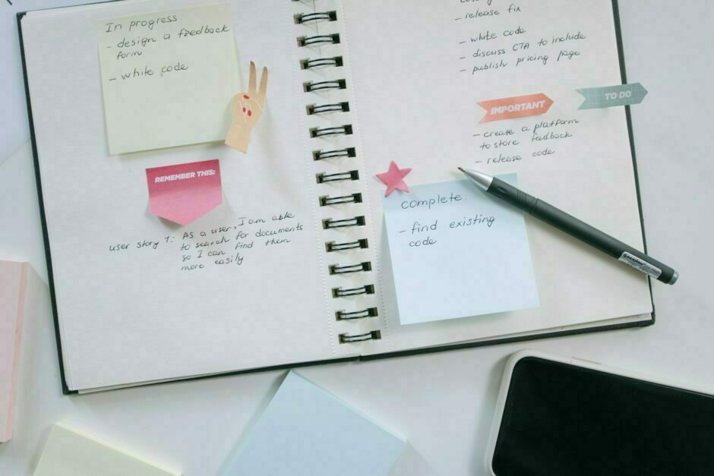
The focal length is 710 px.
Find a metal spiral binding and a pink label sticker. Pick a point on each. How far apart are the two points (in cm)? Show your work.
Metal spiral binding: pixel (336, 176), depth ≈ 37.0 cm
Pink label sticker: pixel (516, 107), depth ≈ 37.2 cm
Difference across the image ≈ 10.2 cm
Depth difference = 37.2 - 37.0 = 0.2 cm
Total distance = √(difference across the image² + depth difference²) = √(10.2² + 0.2²) = 10.2 cm
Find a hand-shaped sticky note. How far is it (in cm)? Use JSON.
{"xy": [247, 111], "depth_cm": 36.3}
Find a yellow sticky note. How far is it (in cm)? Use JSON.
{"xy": [168, 77], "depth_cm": 36.6}
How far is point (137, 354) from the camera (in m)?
0.38
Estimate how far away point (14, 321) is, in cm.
37.3
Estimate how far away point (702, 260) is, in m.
0.38
